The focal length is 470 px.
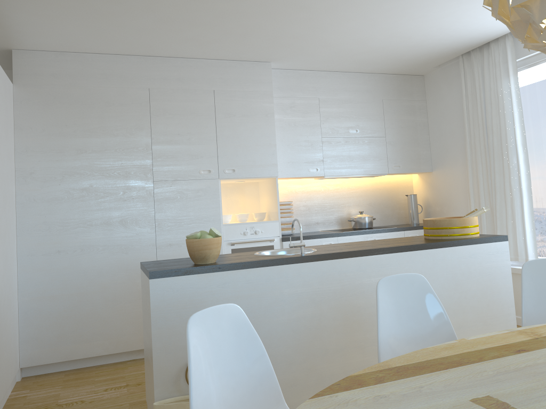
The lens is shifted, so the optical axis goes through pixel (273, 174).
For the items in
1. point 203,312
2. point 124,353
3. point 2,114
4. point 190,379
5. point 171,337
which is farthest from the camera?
point 124,353

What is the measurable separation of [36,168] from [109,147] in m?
0.60

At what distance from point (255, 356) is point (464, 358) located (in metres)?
0.71

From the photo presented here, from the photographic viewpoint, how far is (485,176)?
4.67 metres

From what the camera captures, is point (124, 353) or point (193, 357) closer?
point (193, 357)

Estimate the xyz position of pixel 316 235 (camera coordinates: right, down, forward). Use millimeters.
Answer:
(435, 605, 4723)

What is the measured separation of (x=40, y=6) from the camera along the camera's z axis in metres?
3.21

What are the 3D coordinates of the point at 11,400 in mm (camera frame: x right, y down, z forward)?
(-1854, 1600, 3345)

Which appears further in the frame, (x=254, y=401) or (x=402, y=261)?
(x=402, y=261)

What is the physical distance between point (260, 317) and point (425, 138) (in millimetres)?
3670

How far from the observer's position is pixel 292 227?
2.92 m

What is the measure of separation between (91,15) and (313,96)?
8.03 ft

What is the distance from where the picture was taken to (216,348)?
5.32 ft

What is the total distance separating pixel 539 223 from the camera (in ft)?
14.1

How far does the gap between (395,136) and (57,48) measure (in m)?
3.57

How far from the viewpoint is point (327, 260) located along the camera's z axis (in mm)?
2771

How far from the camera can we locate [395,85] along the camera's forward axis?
5453 millimetres

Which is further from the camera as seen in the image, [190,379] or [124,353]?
[124,353]

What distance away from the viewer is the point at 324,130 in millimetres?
5089

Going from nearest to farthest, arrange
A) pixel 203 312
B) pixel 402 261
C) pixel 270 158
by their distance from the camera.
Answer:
pixel 203 312
pixel 402 261
pixel 270 158

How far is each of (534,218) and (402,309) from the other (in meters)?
2.75

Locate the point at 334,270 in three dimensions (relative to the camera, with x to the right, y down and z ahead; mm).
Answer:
(360, 563, 2780)

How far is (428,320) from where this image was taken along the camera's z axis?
2103mm
